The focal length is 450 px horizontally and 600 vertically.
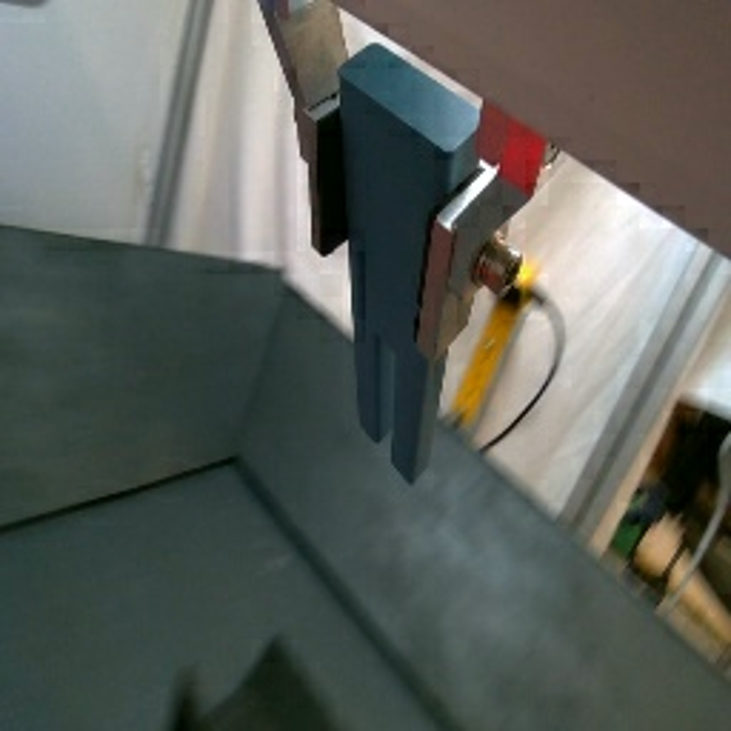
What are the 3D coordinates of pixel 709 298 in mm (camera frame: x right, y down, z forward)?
(381, -57, 478)

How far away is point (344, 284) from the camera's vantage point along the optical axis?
0.786m

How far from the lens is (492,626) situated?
0.465m

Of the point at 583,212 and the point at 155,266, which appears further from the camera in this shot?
the point at 583,212

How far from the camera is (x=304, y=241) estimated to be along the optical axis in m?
0.825

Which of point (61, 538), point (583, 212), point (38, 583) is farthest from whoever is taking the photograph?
point (583, 212)

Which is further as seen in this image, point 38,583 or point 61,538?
point 61,538

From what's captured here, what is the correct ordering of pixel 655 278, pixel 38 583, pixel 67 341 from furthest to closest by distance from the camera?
pixel 655 278, pixel 67 341, pixel 38 583

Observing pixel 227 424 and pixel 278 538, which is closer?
pixel 278 538

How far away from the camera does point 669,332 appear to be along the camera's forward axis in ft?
1.624

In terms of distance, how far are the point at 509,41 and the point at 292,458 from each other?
0.527 meters

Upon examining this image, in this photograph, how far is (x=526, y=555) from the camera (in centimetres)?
49.1

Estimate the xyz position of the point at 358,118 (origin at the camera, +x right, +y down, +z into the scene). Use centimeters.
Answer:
(0.0, -5.2, 12.3)

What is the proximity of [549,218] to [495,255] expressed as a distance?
0.547 m

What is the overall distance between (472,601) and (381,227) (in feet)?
1.376

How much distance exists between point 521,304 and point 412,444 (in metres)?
0.418

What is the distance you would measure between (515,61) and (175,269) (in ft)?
1.772

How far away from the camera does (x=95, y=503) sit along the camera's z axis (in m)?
0.452

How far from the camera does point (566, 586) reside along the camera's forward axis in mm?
473

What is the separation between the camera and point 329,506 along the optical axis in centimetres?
54.2

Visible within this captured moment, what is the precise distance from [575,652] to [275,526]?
340mm

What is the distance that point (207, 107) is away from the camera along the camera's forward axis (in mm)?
916

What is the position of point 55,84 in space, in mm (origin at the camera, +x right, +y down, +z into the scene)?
(-569, -403, 837)
